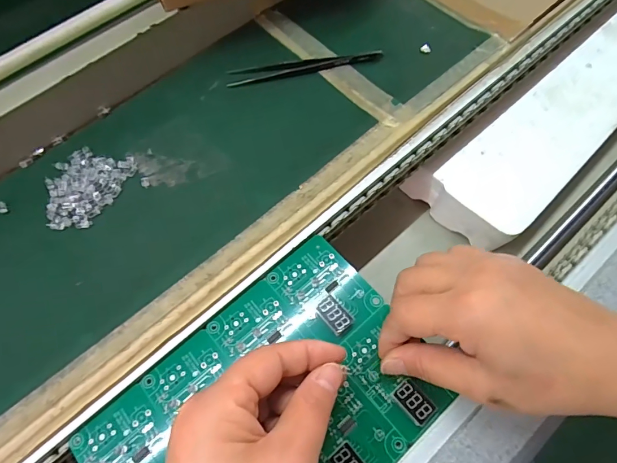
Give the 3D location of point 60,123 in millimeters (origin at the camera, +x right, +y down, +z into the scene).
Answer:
(-200, -87, 321)

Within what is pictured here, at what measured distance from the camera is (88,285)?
26.9 cm

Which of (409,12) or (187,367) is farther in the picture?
(409,12)

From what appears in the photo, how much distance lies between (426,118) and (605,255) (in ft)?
0.524

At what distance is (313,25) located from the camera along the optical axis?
374mm

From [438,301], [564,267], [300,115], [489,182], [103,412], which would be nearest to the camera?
[438,301]

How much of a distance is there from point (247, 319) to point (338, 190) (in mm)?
113

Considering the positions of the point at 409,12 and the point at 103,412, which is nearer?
the point at 103,412

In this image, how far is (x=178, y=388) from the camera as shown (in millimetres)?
252

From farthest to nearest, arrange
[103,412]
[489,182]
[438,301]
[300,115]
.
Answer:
[489,182], [300,115], [103,412], [438,301]

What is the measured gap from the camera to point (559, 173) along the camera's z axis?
0.369 m

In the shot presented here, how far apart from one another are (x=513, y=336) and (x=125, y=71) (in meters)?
0.341

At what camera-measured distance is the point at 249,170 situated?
309mm

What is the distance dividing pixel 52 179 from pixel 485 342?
0.318 meters

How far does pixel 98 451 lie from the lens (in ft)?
0.785

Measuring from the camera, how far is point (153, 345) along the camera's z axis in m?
0.254

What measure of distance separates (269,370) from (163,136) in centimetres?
21.9

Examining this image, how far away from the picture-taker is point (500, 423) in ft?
0.744

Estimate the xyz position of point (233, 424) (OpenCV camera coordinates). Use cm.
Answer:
(-3.1, 8.0, 16.4)

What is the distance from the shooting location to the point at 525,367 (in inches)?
7.28

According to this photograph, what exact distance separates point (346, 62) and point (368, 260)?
0.184 metres

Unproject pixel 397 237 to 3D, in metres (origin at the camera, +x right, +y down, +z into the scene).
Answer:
(0.091, 0.006, 0.405)
